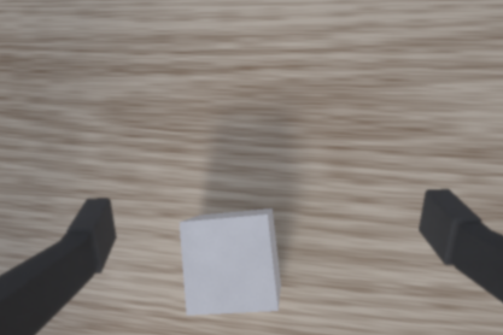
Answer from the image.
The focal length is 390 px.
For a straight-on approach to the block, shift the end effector 1.0 cm to the left and 6.9 cm down.
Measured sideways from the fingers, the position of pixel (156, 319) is 5.7 cm to the left.
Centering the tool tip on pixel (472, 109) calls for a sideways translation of 13.5 cm to the right.
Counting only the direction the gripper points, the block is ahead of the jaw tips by 6.1 cm.
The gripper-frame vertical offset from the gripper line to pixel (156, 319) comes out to 13.6 cm down.
